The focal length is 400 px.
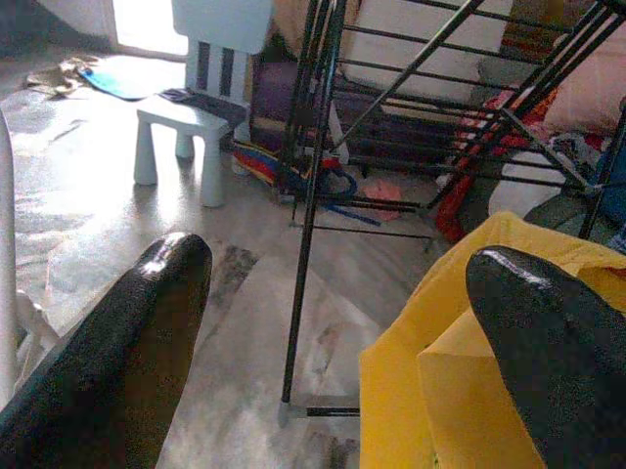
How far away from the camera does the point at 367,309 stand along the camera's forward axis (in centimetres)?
103.3

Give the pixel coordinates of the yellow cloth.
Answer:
(440, 382)

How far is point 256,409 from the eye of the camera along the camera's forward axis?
80.1 cm

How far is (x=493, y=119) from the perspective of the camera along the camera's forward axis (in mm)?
1014

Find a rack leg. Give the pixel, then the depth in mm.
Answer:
(302, 265), 695 mm

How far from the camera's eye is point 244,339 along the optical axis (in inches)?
35.93

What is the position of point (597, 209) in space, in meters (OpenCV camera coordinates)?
(0.539, -0.045, 0.768)

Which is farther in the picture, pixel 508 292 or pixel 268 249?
pixel 268 249

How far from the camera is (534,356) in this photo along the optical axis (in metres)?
0.074

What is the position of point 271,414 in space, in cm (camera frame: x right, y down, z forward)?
(-9.2, 36.5, 80.0)

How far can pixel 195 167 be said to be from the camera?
1.364 m

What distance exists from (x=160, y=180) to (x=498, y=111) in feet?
3.284

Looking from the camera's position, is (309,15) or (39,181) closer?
(309,15)

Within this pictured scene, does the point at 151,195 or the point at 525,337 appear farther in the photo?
the point at 151,195

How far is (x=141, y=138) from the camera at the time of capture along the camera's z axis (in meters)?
1.166

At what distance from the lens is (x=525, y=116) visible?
108.7 cm

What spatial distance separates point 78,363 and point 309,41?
0.907 metres

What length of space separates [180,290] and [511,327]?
0.222 ft
